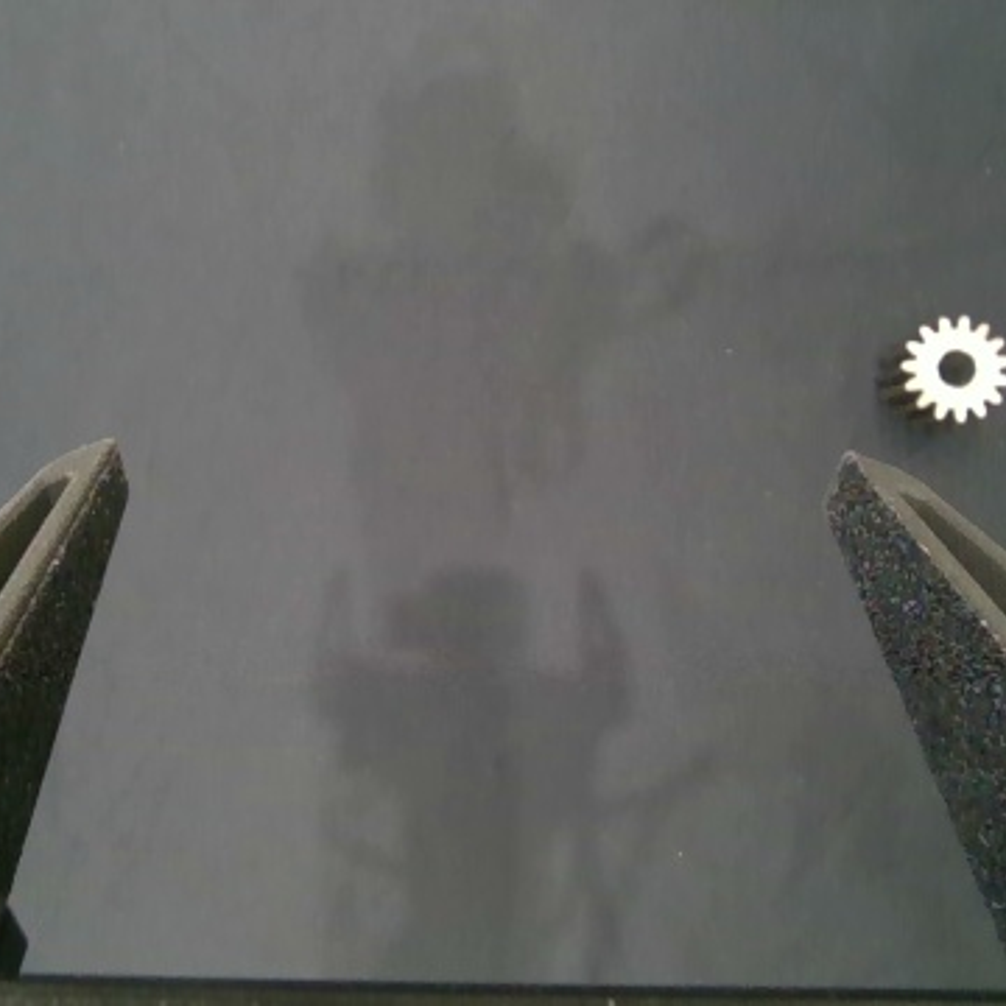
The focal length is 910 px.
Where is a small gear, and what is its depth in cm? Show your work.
Location: (951, 378)
Endpoints: (906, 346), (1001, 393)
Span in pixels = √((1001 − 906)² + (393 − 346)²) = 106 px
Physical span ≈ 4.1 cm
Depth = focal length × physical span ÷ span in pixels = 910 × 4.1 ÷ 106 = 35.2 cm
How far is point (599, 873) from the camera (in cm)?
38.9
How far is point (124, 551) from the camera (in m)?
0.414
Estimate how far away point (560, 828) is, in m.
0.392
